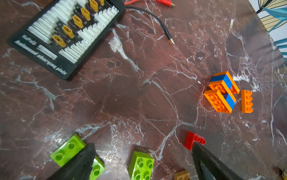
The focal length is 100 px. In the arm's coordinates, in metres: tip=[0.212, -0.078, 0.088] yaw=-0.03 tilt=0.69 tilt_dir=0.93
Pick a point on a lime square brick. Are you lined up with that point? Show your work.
Lime square brick: at (141, 165)
Going straight down, the gripper lands at: (122, 126)
Offset right in the image ≈ 0.025 m
Offset up in the image ≈ -0.053 m
Image right, in the arm's axes = (cos(yaw), sin(yaw)) = (cos(-0.03), sin(-0.03)) = (1.000, -0.030)
Image up, in the arm's axes = (-sin(yaw), cos(yaw)) = (0.030, 1.000)
Move = offset right × image right + offset up × image up = 0.025 × (1.000, -0.030) + (-0.053) × (0.030, 1.000) = (0.023, -0.054) m
Target = tip + move = (0.212, -0.078) + (0.023, -0.054) = (0.235, -0.132) m
Distance to move = √(0.023² + (-0.054)²) = 0.059 m
Lined up (within 0.02 m)? 0.059 ≥ 0.02, so no
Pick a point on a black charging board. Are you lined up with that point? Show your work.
Black charging board: at (62, 35)
Going straight down, the gripper lands at: (122, 126)
Offset right in the image ≈ -0.083 m
Offset up in the image ≈ 0.118 m
Image right, in the arm's axes = (cos(yaw), sin(yaw)) = (cos(-0.03), sin(-0.03)) = (1.000, -0.030)
Image up, in the arm's axes = (-sin(yaw), cos(yaw)) = (0.030, 1.000)
Move = offset right × image right + offset up × image up = -0.083 × (1.000, -0.030) + 0.118 × (0.030, 1.000) = (-0.079, 0.120) m
Target = tip + move = (0.212, -0.078) + (-0.079, 0.120) = (0.133, 0.042) m
Distance to move = √((-0.079)² + 0.120²) = 0.144 m
Lined up (within 0.02 m)? 0.144 ≥ 0.02, so no
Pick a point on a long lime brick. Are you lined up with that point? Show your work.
Long lime brick: at (68, 149)
Going straight down, the gripper lands at: (122, 126)
Offset right in the image ≈ -0.072 m
Offset up in the image ≈ -0.017 m
Image right, in the arm's axes = (cos(yaw), sin(yaw)) = (cos(-0.03), sin(-0.03)) = (1.000, -0.030)
Image up, in the arm's axes = (-sin(yaw), cos(yaw)) = (0.030, 1.000)
Move = offset right × image right + offset up × image up = -0.072 × (1.000, -0.030) + (-0.017) × (0.030, 1.000) = (-0.073, -0.015) m
Target = tip + move = (0.212, -0.078) + (-0.073, -0.015) = (0.139, -0.093) m
Distance to move = √((-0.073)² + (-0.015)²) = 0.075 m
Lined up (within 0.02 m)? 0.075 ≥ 0.02, so no
